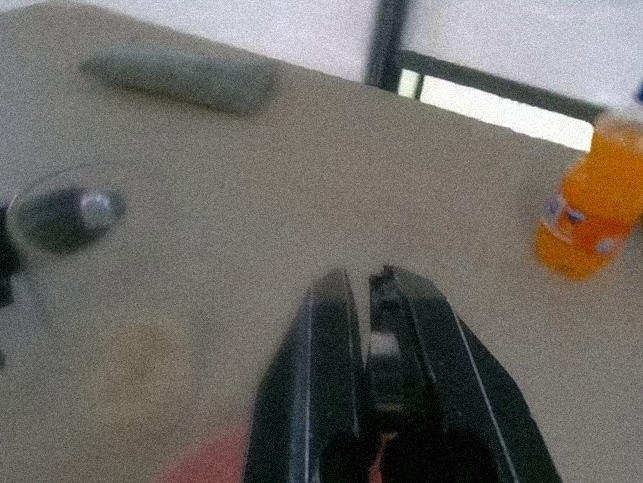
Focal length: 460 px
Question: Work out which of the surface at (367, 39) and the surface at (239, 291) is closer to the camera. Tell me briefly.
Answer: The nearer one is the surface at (239, 291).

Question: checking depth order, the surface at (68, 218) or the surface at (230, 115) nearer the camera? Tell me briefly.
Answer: I'd say the surface at (68, 218).

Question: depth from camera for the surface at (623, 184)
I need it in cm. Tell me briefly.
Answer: Close to 32.1 cm.

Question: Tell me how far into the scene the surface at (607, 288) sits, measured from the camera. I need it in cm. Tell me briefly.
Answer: 37.5 cm.

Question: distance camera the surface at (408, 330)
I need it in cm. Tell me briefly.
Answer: I'd say 7.2 cm.

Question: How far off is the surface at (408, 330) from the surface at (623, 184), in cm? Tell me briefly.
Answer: roughly 32.1 cm

